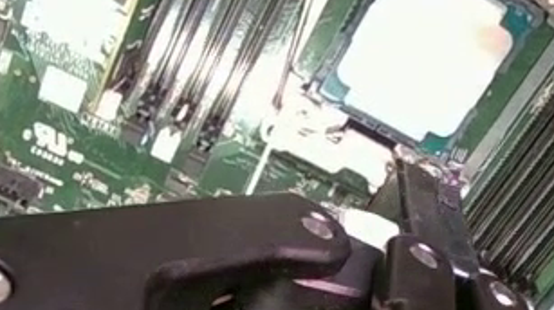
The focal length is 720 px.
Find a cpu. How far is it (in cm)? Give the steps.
Position in the image: (421, 45)
Edges: (365, 16), (484, 91)
Span in the image = sqrt((484 - 365)**2 + (91 - 16)**2) = 141 px
Actual span ~ 4.3 cm
Distance from the camera = focal length * actual span / span in the image = 720 * 4.3 / 141 = 22.0 cm
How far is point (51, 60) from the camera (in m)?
0.226
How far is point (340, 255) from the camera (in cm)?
11.2
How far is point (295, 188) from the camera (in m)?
0.249
